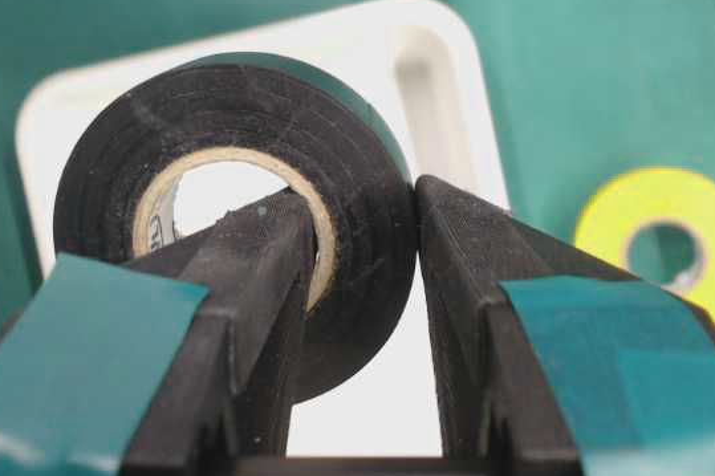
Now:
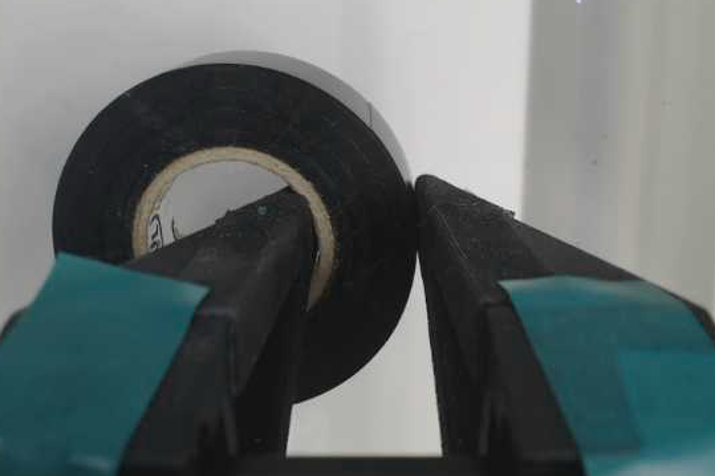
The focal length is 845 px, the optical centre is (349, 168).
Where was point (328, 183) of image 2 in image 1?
moved
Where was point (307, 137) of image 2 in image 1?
moved
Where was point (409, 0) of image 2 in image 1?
hidden
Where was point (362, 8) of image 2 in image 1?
hidden
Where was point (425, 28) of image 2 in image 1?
hidden
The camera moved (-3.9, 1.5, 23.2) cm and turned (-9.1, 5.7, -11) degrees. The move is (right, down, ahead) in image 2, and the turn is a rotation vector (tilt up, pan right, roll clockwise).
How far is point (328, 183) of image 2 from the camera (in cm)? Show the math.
Same point in image 1: it moved, so can't triangulate
Estimated depth ≈ 15.0 cm
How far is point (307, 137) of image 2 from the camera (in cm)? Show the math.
Same point in image 1: it moved, so can't triangulate
Estimated depth ≈ 14.8 cm
